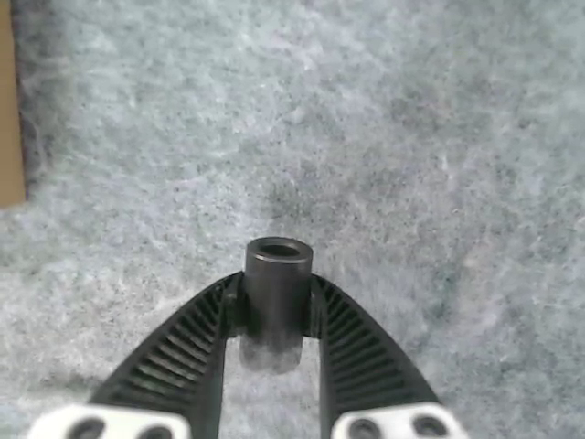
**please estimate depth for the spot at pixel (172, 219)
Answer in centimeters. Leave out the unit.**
14.1

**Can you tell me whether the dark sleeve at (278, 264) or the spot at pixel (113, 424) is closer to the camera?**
spot at pixel (113, 424)

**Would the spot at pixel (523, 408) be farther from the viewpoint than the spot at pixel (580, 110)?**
Yes.

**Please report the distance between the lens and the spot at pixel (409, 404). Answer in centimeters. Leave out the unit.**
8.0

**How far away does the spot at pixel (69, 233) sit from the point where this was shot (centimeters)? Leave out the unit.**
14.4

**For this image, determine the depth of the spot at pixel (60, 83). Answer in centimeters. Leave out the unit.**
13.4

